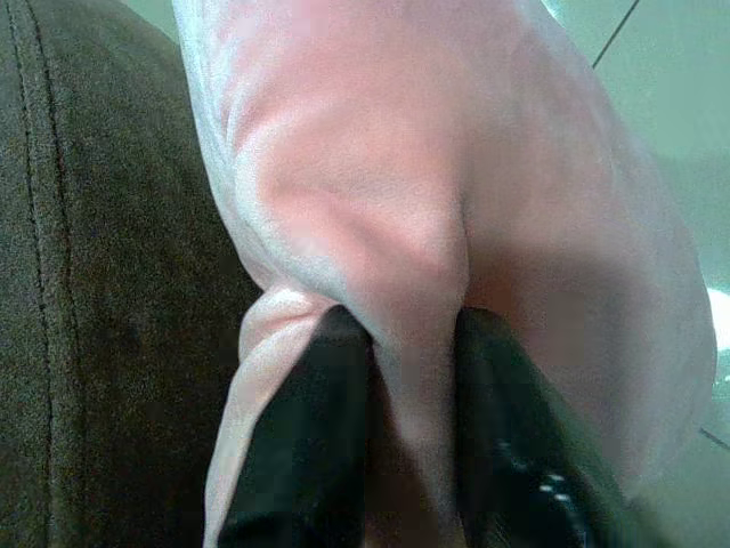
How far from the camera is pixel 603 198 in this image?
0.403 feet

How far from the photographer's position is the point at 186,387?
165 millimetres

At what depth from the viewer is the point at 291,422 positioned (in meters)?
0.063

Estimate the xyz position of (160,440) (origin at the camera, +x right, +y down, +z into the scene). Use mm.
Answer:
(-69, 55, 154)

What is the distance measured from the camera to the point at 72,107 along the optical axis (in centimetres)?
17.1

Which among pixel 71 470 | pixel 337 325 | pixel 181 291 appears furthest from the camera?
pixel 181 291

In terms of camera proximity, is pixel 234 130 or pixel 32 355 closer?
pixel 234 130

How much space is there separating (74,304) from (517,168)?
0.132 meters

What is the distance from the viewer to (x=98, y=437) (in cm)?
13.8

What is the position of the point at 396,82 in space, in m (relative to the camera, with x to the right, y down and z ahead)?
(0.005, -0.038, 0.092)

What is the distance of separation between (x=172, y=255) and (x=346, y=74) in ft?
0.381

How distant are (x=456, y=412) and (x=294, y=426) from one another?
0.028m

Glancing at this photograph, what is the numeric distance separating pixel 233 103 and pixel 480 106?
0.175 feet

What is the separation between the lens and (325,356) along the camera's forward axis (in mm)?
71

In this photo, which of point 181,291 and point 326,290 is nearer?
point 326,290

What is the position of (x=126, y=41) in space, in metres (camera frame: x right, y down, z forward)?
(-0.119, -0.115, 0.230)

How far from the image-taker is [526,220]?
0.347ft

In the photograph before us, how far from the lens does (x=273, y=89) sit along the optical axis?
0.095 meters

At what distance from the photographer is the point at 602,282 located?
0.117 m

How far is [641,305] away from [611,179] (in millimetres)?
35

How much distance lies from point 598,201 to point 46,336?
15.7 cm

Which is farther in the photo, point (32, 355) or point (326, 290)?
point (32, 355)

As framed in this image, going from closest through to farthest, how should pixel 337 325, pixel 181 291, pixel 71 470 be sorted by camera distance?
pixel 337 325 → pixel 71 470 → pixel 181 291
